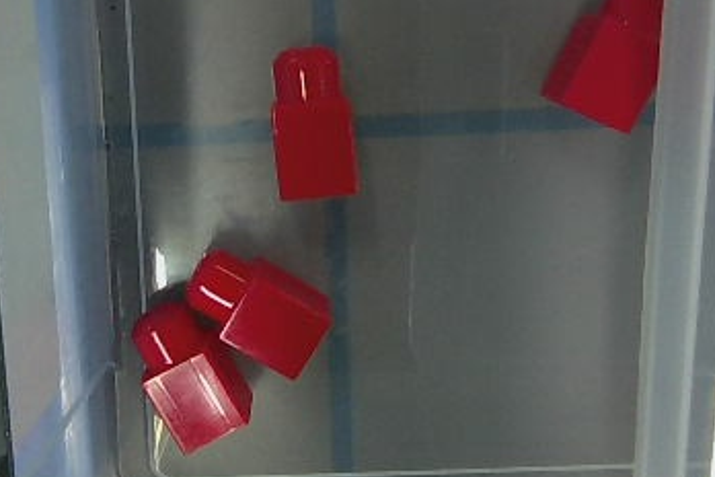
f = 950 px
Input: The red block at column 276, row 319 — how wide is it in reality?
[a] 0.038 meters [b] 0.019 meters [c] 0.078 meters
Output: [a] 0.038 meters
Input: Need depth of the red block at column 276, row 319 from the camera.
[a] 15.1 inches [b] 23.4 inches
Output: [a] 15.1 inches
